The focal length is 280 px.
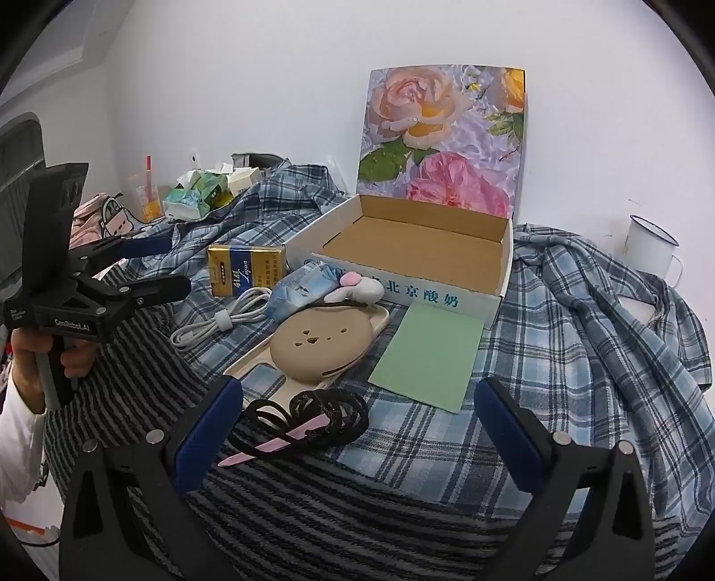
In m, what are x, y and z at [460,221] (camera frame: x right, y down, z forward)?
(0.144, -0.108, 0.353)

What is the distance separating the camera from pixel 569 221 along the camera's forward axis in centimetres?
37.8

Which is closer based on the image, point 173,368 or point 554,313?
point 173,368

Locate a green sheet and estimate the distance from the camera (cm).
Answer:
[428,352], 19.8 cm

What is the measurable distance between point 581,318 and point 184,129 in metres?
1.41

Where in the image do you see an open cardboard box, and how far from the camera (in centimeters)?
[420,241], 35.2 centimeters

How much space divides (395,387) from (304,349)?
0.07 metres

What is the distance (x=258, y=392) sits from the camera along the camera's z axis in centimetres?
17.9

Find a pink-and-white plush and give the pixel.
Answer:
(362, 286)

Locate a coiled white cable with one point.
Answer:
(219, 322)

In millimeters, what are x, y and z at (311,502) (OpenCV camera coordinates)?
(-23, 105, 112)

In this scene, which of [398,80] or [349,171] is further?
[349,171]

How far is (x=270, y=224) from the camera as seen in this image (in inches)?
16.50

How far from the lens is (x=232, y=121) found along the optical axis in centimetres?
70.2

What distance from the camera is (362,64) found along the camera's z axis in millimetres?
423

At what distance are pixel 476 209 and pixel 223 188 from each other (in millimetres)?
514

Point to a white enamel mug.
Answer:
[650,246]

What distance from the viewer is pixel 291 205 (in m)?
0.50

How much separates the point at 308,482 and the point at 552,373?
0.614 ft

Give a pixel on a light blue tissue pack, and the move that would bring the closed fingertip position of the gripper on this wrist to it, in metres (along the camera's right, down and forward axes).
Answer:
(299, 291), offset (-0.051, -0.044, 0.109)

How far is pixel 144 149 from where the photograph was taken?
1211 millimetres

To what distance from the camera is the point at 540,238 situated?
281mm
